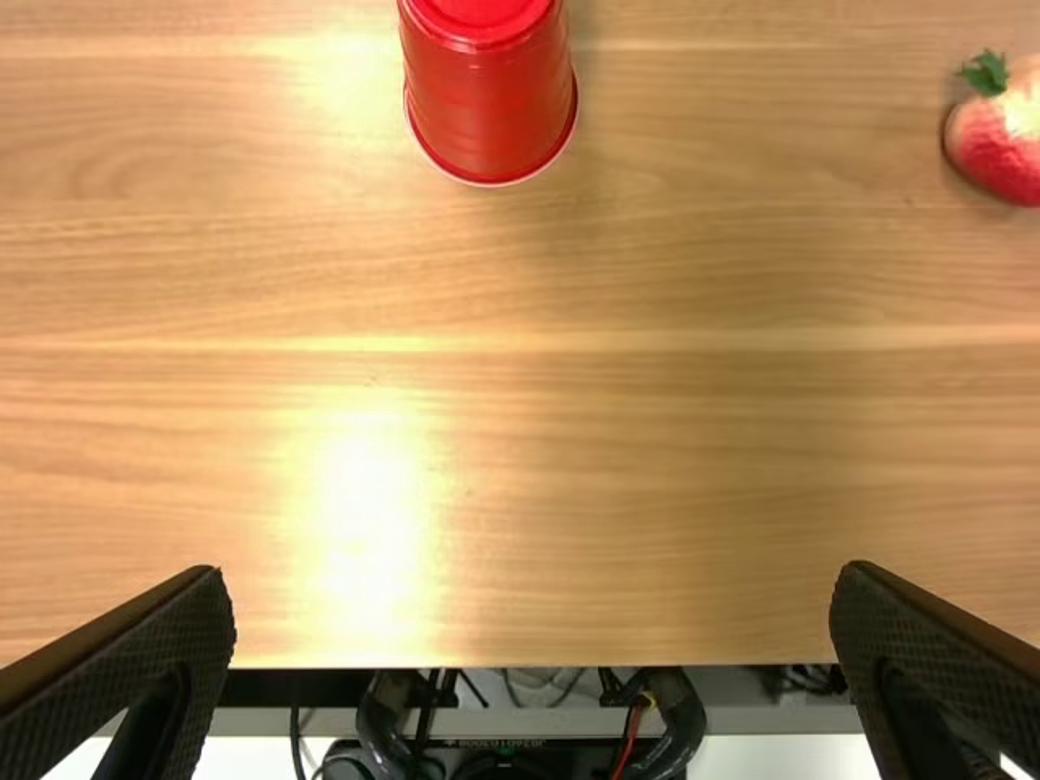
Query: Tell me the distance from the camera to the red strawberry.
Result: Approximately 0.313 m
